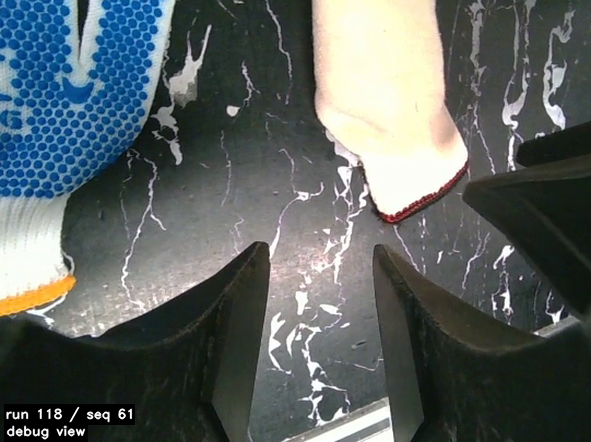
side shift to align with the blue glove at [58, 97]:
left 10 cm
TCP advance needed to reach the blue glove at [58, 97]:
6 cm
